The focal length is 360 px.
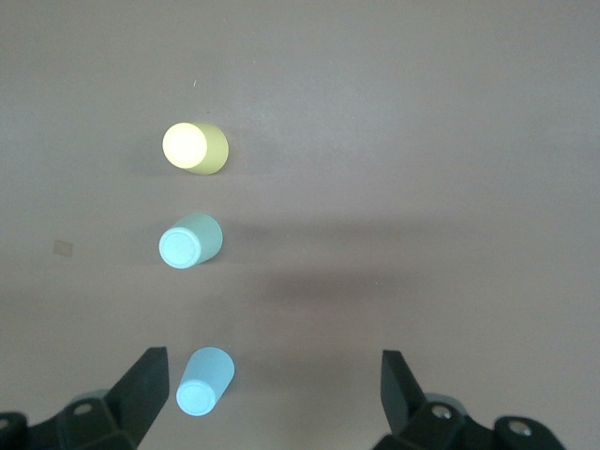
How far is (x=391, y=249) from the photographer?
0.554 meters

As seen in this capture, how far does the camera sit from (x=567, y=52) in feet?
1.658

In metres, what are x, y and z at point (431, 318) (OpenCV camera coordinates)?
(0.204, 0.145, 0.569)

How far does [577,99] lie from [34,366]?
0.940 metres

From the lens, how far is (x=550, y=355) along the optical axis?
1.888 ft

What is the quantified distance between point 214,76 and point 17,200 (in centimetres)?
36.1

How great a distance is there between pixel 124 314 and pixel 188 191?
0.229 meters

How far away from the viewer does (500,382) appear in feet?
1.918

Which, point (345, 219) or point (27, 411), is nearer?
point (345, 219)

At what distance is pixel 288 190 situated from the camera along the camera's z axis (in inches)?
21.40

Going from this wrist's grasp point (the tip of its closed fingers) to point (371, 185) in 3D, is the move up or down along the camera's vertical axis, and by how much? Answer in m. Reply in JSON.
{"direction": "up", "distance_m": 0.121}

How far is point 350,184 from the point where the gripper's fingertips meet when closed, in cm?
40.4

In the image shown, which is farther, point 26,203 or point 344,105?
point 26,203

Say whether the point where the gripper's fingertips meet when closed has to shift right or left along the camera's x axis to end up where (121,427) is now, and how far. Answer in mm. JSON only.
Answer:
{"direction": "left", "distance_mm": 46}

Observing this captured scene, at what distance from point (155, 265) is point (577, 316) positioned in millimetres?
667

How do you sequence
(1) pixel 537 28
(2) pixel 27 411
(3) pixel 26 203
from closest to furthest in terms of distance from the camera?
1. (1) pixel 537 28
2. (3) pixel 26 203
3. (2) pixel 27 411

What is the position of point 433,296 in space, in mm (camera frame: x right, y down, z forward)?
(204, 109, 564)

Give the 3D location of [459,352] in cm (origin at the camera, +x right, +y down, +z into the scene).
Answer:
(25.2, 20.1, 57.8)

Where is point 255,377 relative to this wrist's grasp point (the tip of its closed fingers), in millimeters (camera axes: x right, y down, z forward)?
(-66, 188, 429)

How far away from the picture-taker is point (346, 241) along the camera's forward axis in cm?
55.3

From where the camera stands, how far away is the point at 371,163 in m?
0.534

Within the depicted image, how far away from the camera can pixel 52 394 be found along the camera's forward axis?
60.6 centimetres

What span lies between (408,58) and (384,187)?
0.602 ft

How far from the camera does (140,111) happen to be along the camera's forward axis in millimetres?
531

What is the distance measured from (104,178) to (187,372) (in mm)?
318

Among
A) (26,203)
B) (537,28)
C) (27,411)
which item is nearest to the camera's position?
(537,28)

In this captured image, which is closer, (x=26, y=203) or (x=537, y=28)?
(x=537, y=28)
